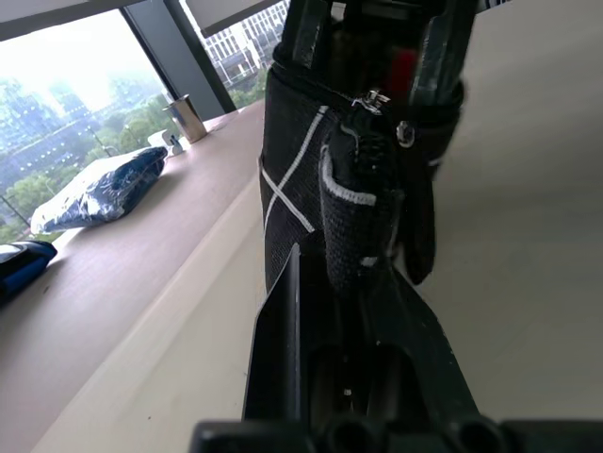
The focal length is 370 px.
Give me the depth of point [146, 235]. (in metres) No need to be exact. Just the number.
0.38

Which is at less depth: point [298, 54] or point [137, 305]?
point [298, 54]

Estimate depth: point [297, 25]. (in metres) No need to be exact. Just the number.
0.11

How far is point [297, 25] to point [366, 286], in metres? No need to be exact. Just the number.
0.08

the camera and point [182, 209] less than 0.22 meters apart?
no

